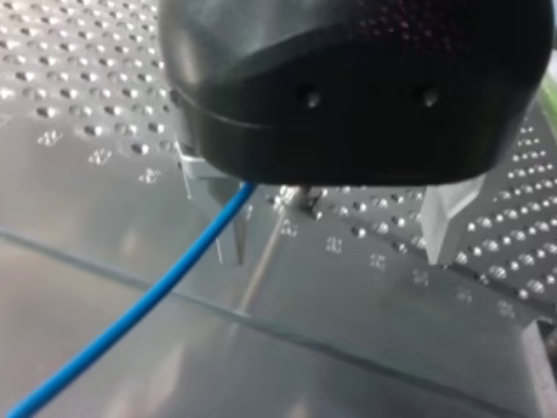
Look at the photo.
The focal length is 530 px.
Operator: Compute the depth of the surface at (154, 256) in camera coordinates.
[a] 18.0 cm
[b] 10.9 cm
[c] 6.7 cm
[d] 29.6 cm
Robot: a
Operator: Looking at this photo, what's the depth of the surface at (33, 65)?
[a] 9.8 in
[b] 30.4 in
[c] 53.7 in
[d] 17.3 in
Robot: a
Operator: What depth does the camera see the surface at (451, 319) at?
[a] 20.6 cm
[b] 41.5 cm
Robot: a
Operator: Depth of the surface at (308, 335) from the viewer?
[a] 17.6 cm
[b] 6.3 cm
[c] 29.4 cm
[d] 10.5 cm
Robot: a
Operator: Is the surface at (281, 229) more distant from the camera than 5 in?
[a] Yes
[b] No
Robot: a
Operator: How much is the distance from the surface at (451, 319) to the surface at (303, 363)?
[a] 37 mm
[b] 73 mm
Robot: b
